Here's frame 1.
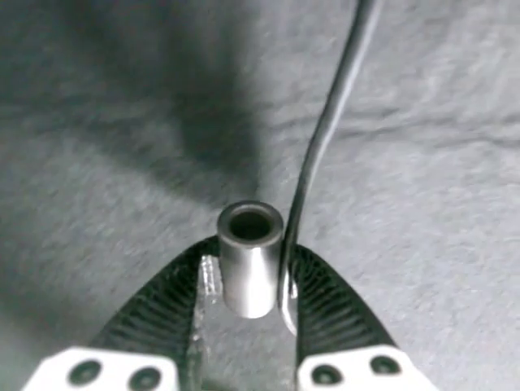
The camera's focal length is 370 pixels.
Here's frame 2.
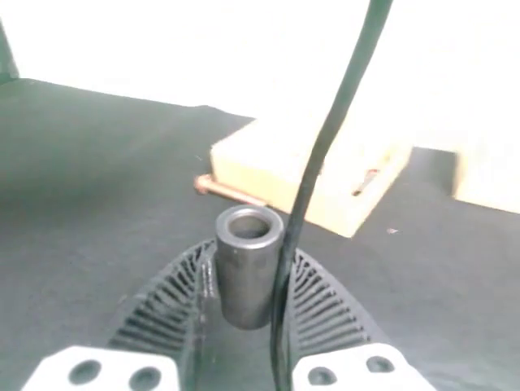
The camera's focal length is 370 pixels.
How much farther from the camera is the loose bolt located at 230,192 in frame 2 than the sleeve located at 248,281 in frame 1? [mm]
242 mm
